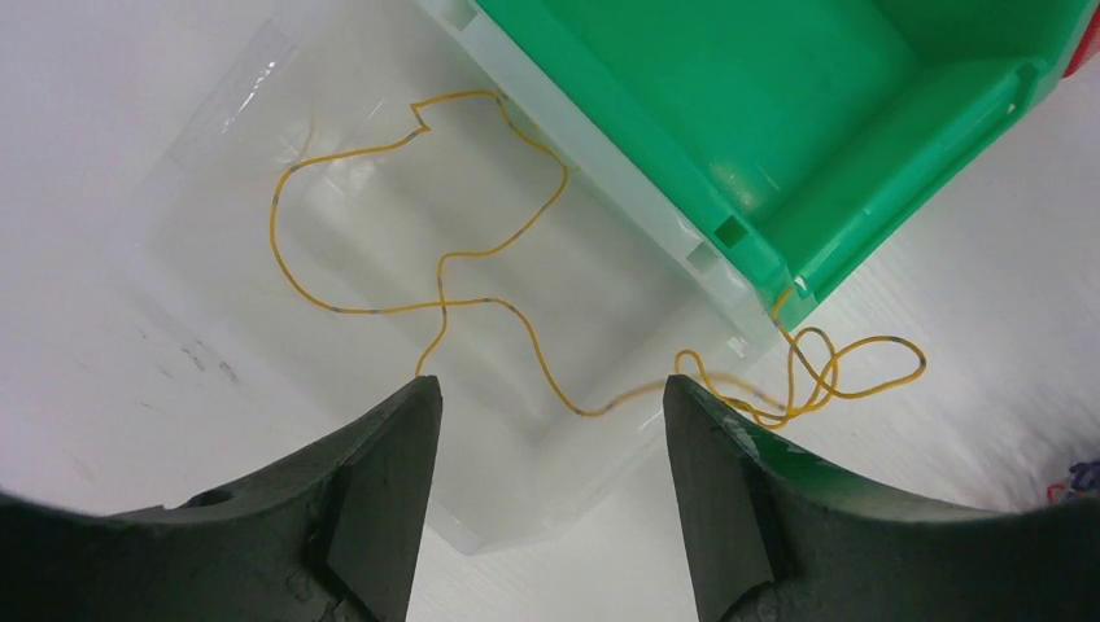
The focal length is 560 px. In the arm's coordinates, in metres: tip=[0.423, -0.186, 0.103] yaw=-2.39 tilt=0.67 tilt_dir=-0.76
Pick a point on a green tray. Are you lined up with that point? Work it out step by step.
Green tray: pixel (799, 110)
Spot straight below the gripper: (562, 313)
Gap right in the image ~ 0.093 m
Gap up in the image ~ 0.080 m
Image right, in the arm's axes = (cos(yaw), sin(yaw)) = (cos(-2.39), sin(-2.39)) = (-0.731, -0.683)
Image up, in the arm's axes = (-sin(yaw), cos(yaw)) = (0.683, -0.731)
Move = gap right * image right + gap up * image up = 0.093 * (-0.731, -0.683) + 0.080 * (0.683, -0.731) = (-0.013, -0.122) m
Goal = tip + move = (0.423, -0.186) + (-0.013, -0.122) = (0.410, -0.308) m
Length of the move = sqrt((-0.013)**2 + (-0.122)**2) = 0.123 m
Lined up (within 0.02 m)? 0.123 >= 0.02, so no
